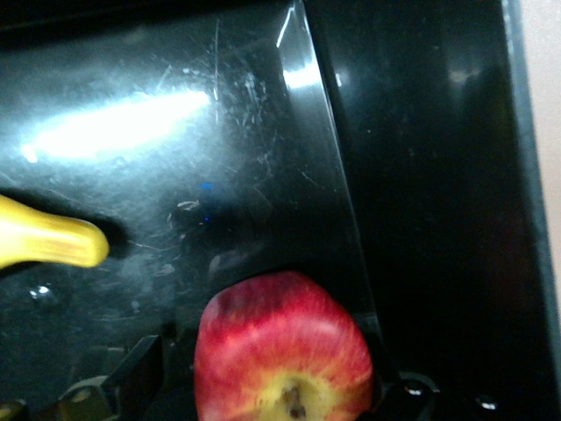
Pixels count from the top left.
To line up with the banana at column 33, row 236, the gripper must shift left.
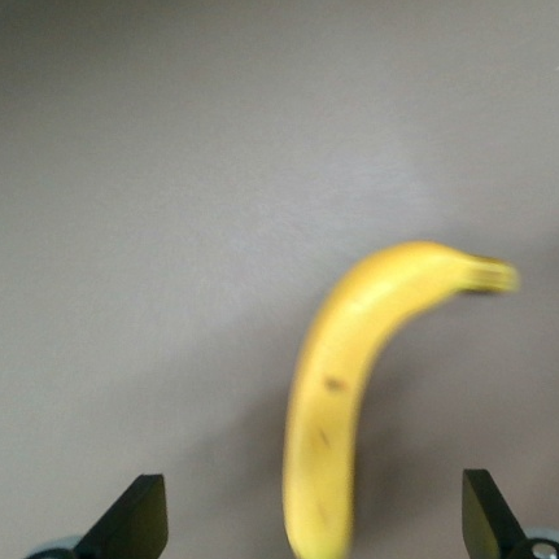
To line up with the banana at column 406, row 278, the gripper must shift right.
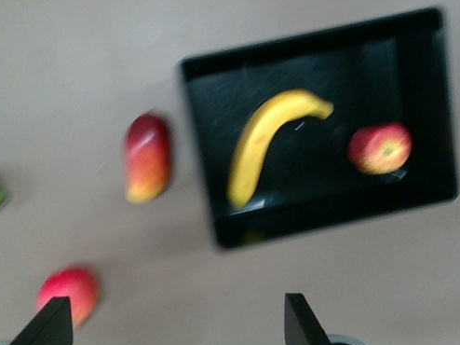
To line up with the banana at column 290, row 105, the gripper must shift right.
